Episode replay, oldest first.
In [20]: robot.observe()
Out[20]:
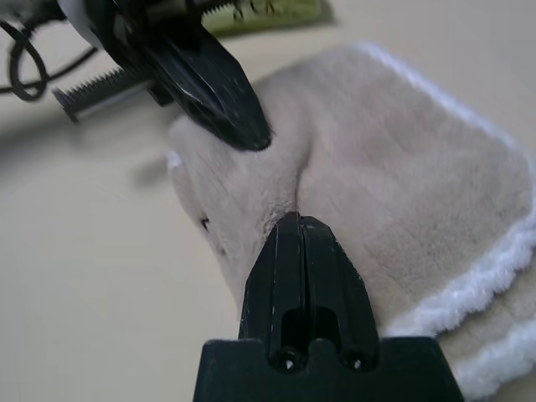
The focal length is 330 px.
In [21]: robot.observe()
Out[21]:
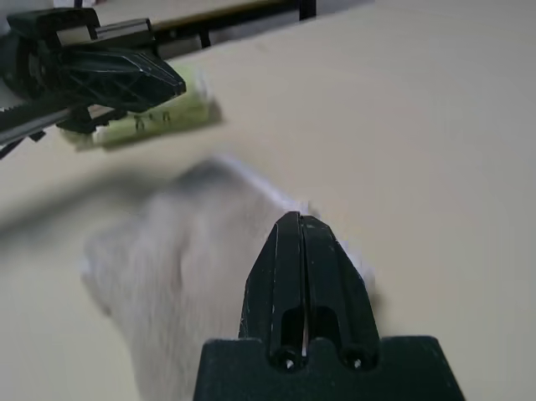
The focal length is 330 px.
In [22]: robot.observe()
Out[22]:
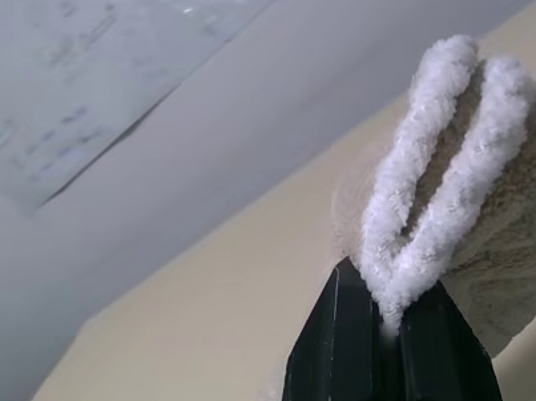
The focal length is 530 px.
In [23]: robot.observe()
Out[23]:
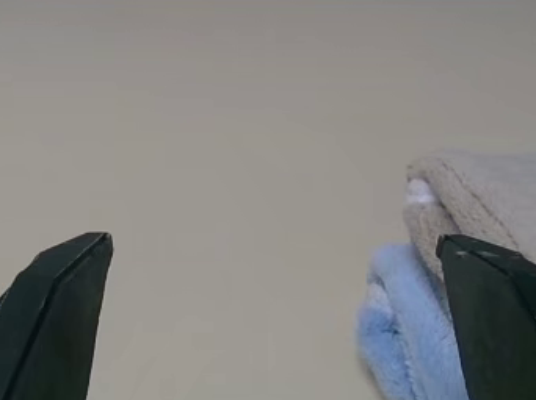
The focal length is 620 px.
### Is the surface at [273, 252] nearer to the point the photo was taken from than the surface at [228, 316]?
no

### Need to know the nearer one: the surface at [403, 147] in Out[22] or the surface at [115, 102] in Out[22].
The surface at [403, 147] in Out[22], I think.

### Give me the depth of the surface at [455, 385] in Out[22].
The camera is 75 millimetres from the surface at [455, 385] in Out[22].

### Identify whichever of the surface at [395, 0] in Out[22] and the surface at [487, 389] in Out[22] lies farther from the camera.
It would be the surface at [395, 0] in Out[22].

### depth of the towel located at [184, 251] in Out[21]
It's roughly 225 millimetres from the lens.

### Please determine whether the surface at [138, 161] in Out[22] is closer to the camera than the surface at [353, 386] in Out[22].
no

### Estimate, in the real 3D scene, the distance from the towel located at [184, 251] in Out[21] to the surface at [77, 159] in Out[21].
200 millimetres or so.

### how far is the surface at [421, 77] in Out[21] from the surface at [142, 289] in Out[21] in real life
About 431 millimetres, straight-line.

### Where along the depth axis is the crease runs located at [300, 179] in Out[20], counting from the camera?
154 millimetres.

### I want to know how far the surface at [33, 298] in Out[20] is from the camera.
Close to 151 millimetres.

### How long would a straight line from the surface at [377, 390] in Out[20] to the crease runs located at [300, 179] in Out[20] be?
Around 107 millimetres.

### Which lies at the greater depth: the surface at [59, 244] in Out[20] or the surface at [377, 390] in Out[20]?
The surface at [59, 244] in Out[20] is deeper.

